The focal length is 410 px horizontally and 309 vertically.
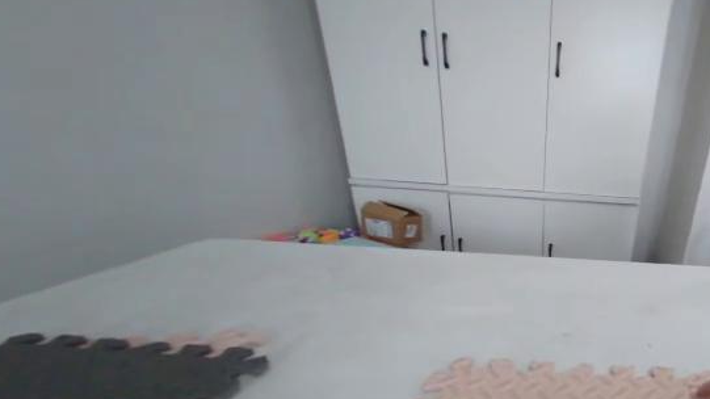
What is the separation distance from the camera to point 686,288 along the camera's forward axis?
0.544 metres

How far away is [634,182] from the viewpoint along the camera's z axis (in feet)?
4.272

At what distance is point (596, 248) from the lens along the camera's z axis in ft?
4.814

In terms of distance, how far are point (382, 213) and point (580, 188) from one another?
0.731 meters

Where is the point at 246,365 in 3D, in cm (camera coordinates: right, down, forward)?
(-11.1, 24.2, 56.5)

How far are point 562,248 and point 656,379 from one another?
1.278 metres

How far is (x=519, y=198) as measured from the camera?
5.175 ft

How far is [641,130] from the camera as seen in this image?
121.3cm

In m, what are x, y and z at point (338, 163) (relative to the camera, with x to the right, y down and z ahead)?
(-0.051, -0.181, 1.867)

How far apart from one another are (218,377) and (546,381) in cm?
34.2

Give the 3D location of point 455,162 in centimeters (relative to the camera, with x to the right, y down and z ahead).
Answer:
(32.5, -19.4, 162.2)

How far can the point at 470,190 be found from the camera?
64.79 inches

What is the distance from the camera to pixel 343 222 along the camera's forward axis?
1948mm

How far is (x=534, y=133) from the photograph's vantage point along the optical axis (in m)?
1.423

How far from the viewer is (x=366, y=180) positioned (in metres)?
1.841
